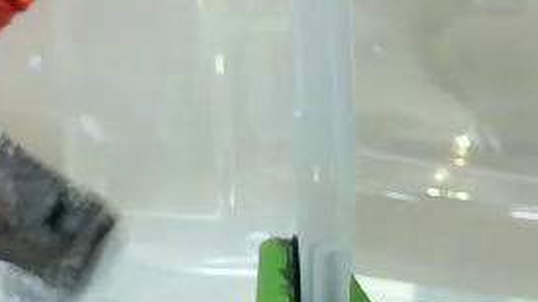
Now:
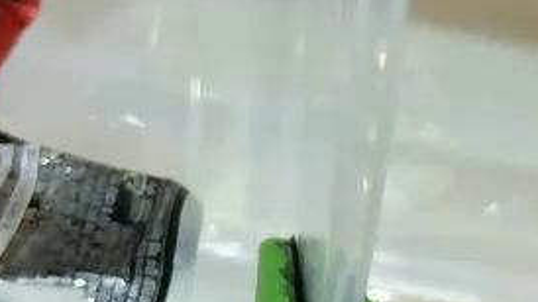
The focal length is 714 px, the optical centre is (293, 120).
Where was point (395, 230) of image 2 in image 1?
[479, 134]
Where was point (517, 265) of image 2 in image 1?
out of view
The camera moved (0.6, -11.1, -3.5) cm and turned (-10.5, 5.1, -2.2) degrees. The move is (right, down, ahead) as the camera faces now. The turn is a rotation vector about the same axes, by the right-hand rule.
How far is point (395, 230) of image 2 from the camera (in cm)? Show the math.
Same point in image 1: (479, 134)
Lens distortion: small
Without the rotation = (479, 134) rotated by (10.5, -5.1, 2.2) degrees = (416, 9)
Parallax in y = 9 − 230 = -221 px
Pixels from centre = 9 − 120 = -111 px
Depth = (focal length × move down − pixels from centre × move ahead) ÷ parallax = (714 × (-11.1) − (-111) × (-3.5)) ÷ (-221) = (-7925.4 − 388.5) ÷ (-221) = -8313.9 ÷ (-221) = 37.6 cm
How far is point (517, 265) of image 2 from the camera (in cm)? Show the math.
Same point in image 1: out of view, so can't triangulate
Estimated depth ≈ 37.7 cm
